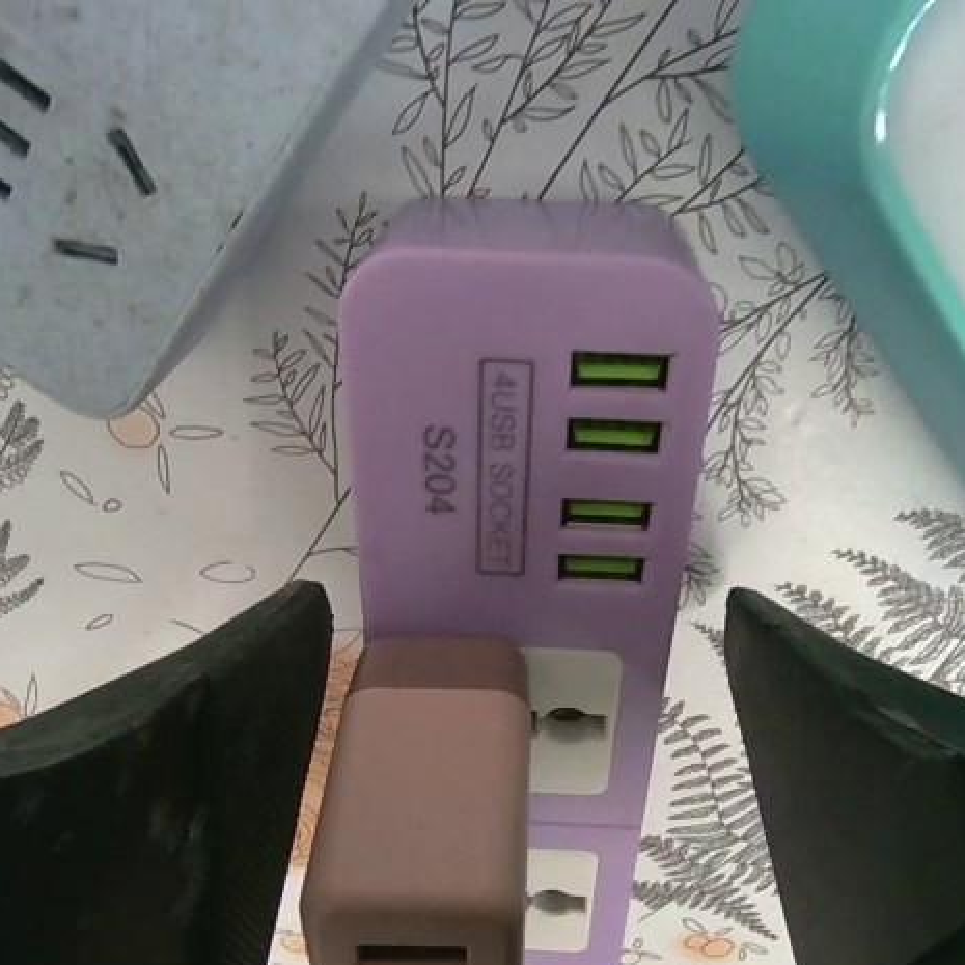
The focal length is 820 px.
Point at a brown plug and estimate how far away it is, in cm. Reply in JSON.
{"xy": [414, 829], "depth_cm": 9.9}
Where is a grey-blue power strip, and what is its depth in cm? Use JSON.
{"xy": [69, 189], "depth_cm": 9.9}
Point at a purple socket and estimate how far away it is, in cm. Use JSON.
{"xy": [526, 416], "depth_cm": 10.9}
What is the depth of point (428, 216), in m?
0.112
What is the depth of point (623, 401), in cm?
10.7
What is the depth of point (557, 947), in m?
0.169
